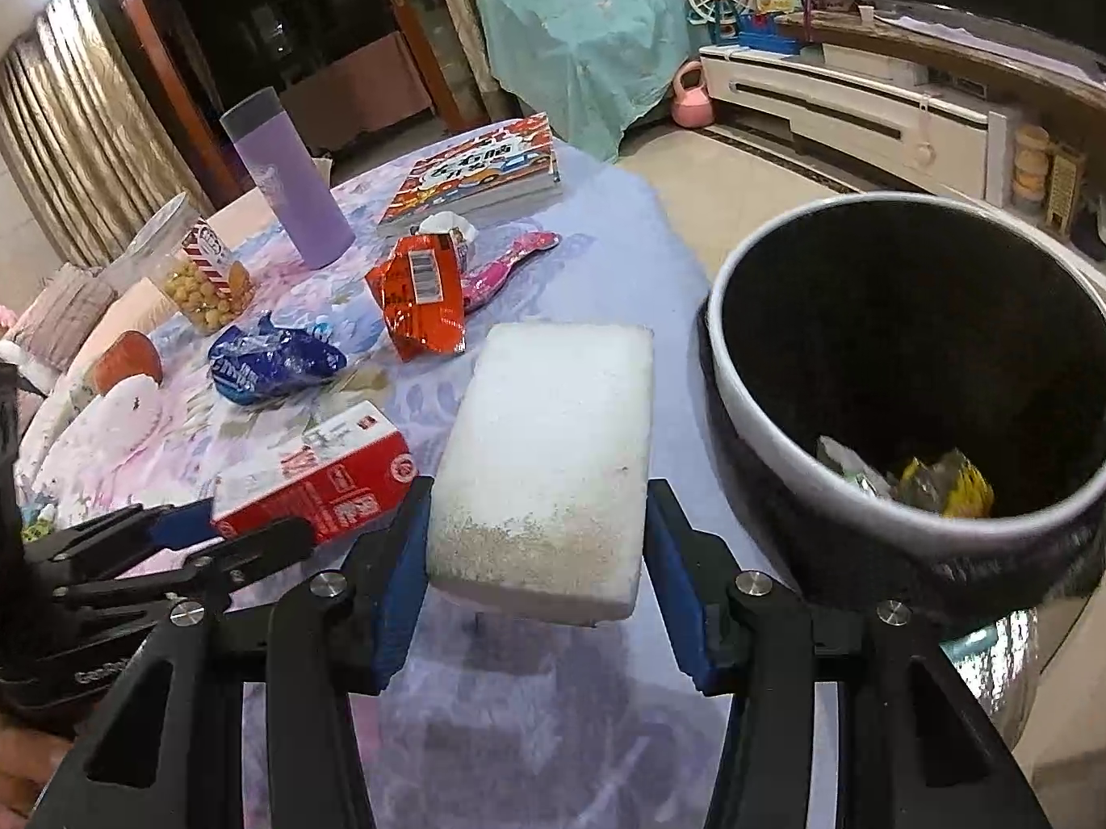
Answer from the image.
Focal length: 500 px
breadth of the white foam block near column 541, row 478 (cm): 4.9
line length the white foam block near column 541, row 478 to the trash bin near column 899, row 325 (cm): 26.2
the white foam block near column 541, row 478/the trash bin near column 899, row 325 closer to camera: white foam block
